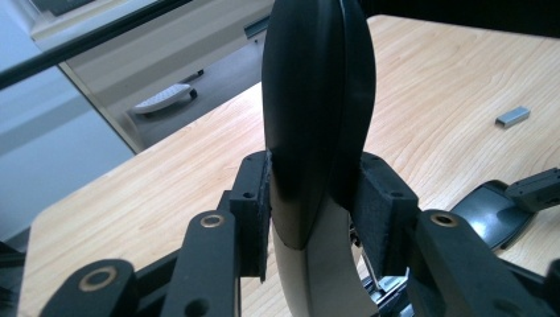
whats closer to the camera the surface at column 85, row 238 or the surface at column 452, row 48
the surface at column 85, row 238
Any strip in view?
yes
